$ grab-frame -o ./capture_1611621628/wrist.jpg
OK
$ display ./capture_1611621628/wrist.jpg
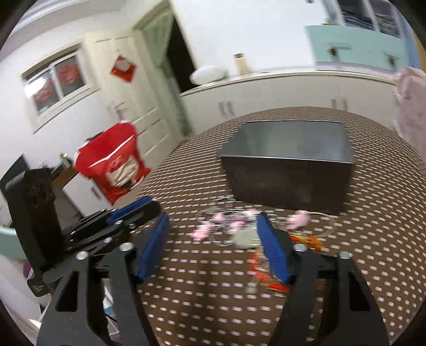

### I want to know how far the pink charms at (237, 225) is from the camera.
~0.166 m.

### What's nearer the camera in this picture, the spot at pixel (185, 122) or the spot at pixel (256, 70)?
The spot at pixel (256, 70).

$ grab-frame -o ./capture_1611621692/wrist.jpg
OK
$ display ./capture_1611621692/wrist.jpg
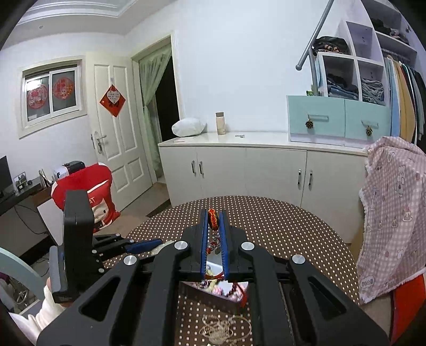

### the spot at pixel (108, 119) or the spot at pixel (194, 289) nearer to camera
The spot at pixel (194, 289).

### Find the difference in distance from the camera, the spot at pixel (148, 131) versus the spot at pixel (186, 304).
~2.031 m.

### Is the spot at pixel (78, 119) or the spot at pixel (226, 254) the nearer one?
The spot at pixel (226, 254).

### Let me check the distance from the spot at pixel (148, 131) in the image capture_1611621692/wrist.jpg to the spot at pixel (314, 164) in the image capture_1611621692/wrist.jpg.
~2.171 m.

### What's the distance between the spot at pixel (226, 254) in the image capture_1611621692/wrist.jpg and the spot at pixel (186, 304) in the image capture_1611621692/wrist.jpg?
~0.235 m.

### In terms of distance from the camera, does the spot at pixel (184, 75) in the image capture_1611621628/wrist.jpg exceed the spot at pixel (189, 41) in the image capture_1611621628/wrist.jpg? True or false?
True.

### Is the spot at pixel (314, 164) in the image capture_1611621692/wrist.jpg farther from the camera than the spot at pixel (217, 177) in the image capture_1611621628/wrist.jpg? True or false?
True.

